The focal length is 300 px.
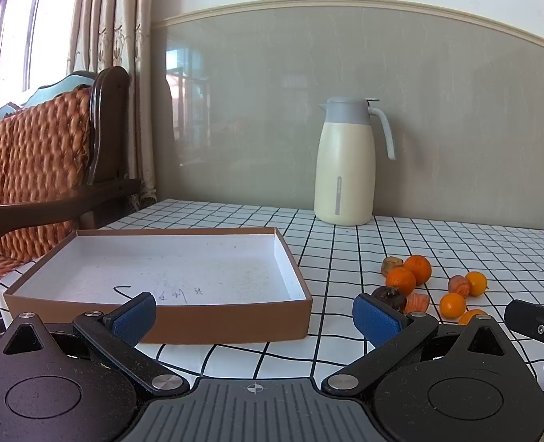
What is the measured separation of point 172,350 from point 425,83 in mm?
762

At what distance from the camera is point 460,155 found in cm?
64.6

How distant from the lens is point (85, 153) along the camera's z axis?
0.66m

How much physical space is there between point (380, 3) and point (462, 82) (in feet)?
0.96

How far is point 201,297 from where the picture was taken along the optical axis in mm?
343

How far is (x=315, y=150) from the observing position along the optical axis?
2.410ft

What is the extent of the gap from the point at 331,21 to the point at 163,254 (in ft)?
2.21

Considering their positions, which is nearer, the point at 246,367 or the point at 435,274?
the point at 246,367

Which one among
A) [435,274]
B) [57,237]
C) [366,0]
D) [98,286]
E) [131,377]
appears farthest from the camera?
[57,237]

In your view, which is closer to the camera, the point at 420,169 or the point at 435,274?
the point at 435,274

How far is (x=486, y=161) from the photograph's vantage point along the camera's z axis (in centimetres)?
62.9

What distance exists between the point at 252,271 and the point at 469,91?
69.5 cm

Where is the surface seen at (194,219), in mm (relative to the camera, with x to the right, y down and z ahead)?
(-169, -3, 645)

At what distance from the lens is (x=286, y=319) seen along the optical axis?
265 mm

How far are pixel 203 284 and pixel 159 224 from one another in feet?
0.97

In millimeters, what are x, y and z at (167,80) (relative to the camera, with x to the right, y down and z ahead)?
(-301, -413, 774)

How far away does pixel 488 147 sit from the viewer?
0.62m

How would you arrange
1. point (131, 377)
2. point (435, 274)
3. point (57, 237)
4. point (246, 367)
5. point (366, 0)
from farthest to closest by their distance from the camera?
point (57, 237) > point (366, 0) > point (435, 274) > point (246, 367) > point (131, 377)

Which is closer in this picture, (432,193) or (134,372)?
(134,372)

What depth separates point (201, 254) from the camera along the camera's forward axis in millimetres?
448

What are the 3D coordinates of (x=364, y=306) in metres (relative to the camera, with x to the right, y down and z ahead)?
(0.042, 0.038, 0.127)

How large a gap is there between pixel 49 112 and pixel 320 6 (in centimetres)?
84.6

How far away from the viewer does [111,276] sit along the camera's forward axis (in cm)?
37.1
